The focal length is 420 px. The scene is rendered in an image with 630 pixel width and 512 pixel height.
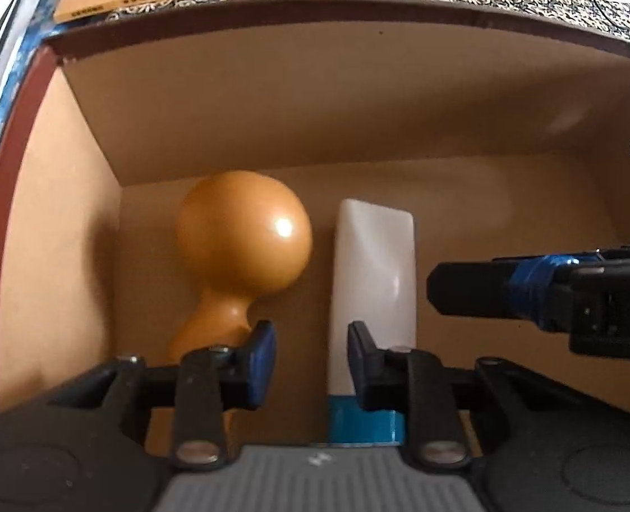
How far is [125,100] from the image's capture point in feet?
0.511

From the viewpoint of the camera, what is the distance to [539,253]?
0.216 meters

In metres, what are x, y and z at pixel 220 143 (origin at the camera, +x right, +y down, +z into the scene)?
(-0.046, -0.053, 0.192)

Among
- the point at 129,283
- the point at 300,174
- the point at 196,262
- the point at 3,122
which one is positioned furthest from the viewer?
the point at 3,122

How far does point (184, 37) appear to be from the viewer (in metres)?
0.135

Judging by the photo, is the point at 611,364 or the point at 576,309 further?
the point at 611,364

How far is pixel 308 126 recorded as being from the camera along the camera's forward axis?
0.191 m

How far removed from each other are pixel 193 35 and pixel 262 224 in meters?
0.077

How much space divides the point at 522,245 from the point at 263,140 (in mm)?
153

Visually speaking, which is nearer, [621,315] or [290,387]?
[621,315]

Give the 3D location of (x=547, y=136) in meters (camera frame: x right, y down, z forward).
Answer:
(0.144, -0.072, 0.222)

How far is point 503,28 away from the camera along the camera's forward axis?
5.74 inches

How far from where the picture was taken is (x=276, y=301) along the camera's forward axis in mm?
191

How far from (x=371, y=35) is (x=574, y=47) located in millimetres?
106

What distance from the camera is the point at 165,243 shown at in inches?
7.84

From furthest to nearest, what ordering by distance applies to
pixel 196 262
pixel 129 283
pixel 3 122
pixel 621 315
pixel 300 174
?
pixel 3 122
pixel 300 174
pixel 129 283
pixel 196 262
pixel 621 315

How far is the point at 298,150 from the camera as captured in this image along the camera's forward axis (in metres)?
0.206

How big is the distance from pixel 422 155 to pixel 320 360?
0.125m

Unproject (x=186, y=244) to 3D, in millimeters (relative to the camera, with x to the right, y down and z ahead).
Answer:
(-51, -4, 161)

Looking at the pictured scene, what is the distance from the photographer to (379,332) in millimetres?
171

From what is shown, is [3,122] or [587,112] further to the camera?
[3,122]

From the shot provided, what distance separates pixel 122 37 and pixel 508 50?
16.3 cm

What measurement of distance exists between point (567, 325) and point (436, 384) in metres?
0.034
